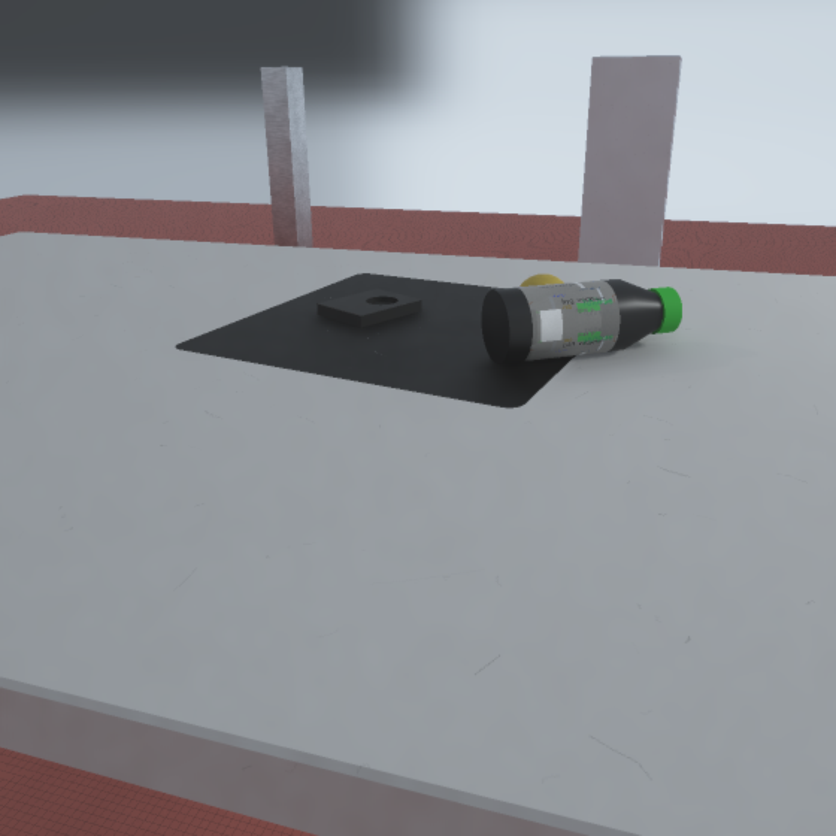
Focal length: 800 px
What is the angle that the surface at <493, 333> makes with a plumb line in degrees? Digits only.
0
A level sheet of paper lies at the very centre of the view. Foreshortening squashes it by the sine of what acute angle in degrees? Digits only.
23
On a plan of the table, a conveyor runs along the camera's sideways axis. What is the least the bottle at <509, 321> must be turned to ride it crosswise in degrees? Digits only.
73
